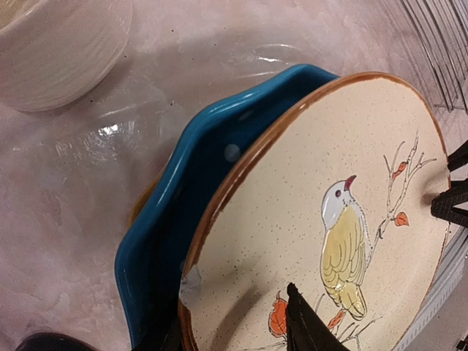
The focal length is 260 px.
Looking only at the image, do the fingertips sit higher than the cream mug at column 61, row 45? No.
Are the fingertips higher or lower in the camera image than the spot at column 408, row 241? In the camera image, the fingertips appear lower than the spot at column 408, row 241.
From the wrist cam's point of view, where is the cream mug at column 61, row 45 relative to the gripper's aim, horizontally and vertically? Jog 6.3cm to the left and 9.8cm up.
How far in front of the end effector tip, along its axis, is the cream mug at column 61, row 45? 2.0cm along the approach axis.
